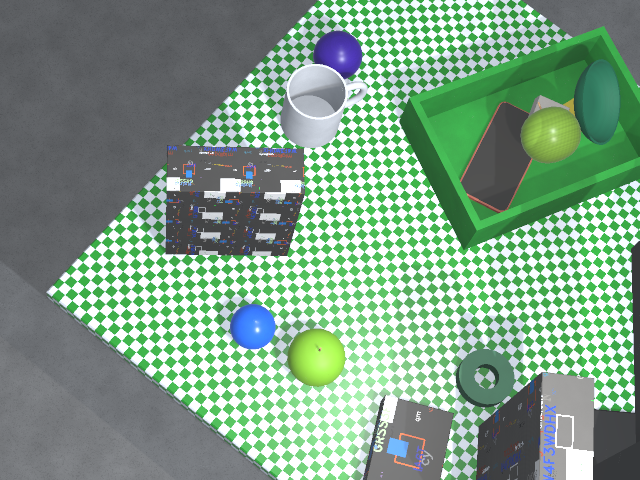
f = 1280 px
1. Say the depth of the surface at <324, 430>. Use meters. A rough figure will do. Number only.
1.6
2. Say the depth of the surface at <389, 9>. Use meters. A rough figure will do. Number only.
1.8
3. Say the depth of the mug at <316, 100>. Use meters. A rough figure will do. Number only.
1.7
4. Say the depth of the ball at <252, 326>. Use meters. A rough figure will do. Number only.
1.6
5. Say the depth of the bowl at <597, 102>. Use meters. A rough figure will do. Number only.
1.7
